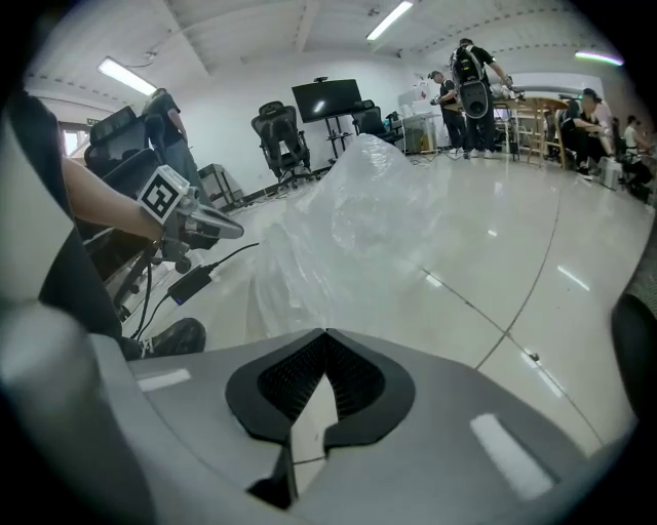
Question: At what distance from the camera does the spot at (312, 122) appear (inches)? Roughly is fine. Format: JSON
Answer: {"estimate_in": 93}

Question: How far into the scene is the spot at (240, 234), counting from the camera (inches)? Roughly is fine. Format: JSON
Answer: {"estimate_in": 11}

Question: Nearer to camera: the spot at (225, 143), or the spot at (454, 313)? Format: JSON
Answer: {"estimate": "spot at (454, 313)"}

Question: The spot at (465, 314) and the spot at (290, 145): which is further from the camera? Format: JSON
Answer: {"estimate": "spot at (290, 145)"}

